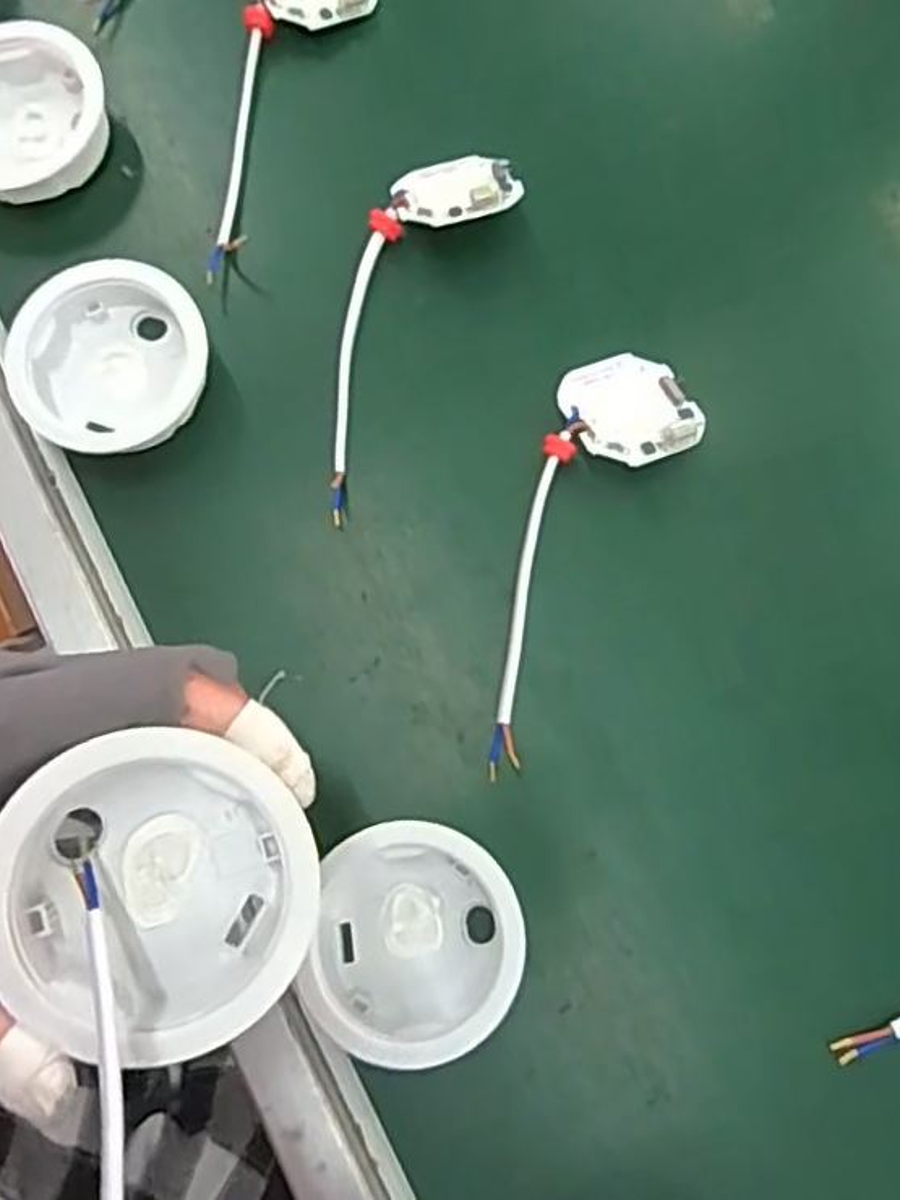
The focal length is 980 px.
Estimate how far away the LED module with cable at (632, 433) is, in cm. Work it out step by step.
Opposite edges: (695, 401), (488, 776)
Actual size: about 15.3 cm
Apparent size = sqrt((695 - 488)^2 + (776 - 401)^2) = 428 px
Distance from the camera = focal length * actual size / apparent size = 980 * 15.3 / 428 = 35.0 cm
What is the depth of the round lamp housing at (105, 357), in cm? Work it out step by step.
Opposite edges: (1, 355), (210, 355)
Actual size: about 7.8 cm
Apparent size = 210 - 1 = 209 px
Distance from the camera = focal length * actual size / apparent size = 980 * 7.8 / 209 = 36.6 cm
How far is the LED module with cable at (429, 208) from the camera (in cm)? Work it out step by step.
Opposite edges: (521, 179), (331, 518)
Actual size: about 14.6 cm
Apparent size = sqrt((521 - 331)^2 + (518 - 179)^2) = 389 px
Distance from the camera = focal length * actual size / apparent size = 980 * 14.6 / 389 = 36.8 cm
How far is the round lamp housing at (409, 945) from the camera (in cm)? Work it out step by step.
Opposite edges: (409, 820), (409, 1071)
Actual size: about 8.2 cm
Apparent size = 1071 - 820 = 251 px
Distance from the camera = focal length * actual size / apparent size = 980 * 8.2 / 251 = 32.0 cm
